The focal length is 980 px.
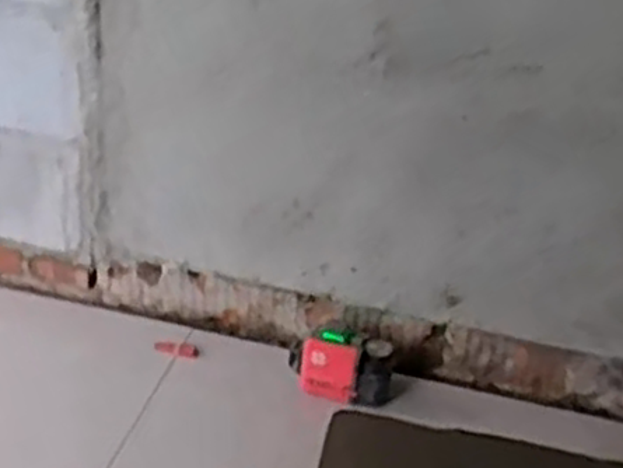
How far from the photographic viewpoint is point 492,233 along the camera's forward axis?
4.844ft

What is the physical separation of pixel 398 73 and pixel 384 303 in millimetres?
375

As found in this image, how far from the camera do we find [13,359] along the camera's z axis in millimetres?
1530

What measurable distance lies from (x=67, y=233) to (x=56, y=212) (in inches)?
1.66

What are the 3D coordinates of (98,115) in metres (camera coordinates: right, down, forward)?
(-0.331, -0.184, 1.519)

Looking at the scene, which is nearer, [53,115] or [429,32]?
[429,32]

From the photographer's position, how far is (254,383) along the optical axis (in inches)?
60.54

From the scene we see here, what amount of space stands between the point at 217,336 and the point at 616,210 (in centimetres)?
65.7

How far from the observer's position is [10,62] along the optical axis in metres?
1.505

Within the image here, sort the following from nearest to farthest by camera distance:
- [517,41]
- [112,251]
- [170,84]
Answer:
[517,41]
[170,84]
[112,251]

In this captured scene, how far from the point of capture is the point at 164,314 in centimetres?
168.9

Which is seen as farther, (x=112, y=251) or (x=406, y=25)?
(x=112, y=251)

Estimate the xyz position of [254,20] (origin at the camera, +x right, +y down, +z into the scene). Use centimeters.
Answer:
(-8.2, -30.4, 140.4)

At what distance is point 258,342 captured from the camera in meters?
1.638

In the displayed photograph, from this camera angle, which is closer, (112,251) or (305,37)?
(305,37)

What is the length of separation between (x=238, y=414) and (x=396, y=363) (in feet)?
0.976

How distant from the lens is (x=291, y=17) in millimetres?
1388

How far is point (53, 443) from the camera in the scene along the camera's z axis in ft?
4.480

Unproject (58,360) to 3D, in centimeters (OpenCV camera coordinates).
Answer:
(-40.1, 20.1, 153.4)

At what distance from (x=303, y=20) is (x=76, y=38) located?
13.75 inches

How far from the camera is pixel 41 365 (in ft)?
4.986

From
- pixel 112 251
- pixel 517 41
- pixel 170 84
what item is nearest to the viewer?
pixel 517 41

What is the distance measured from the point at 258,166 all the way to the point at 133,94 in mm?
218
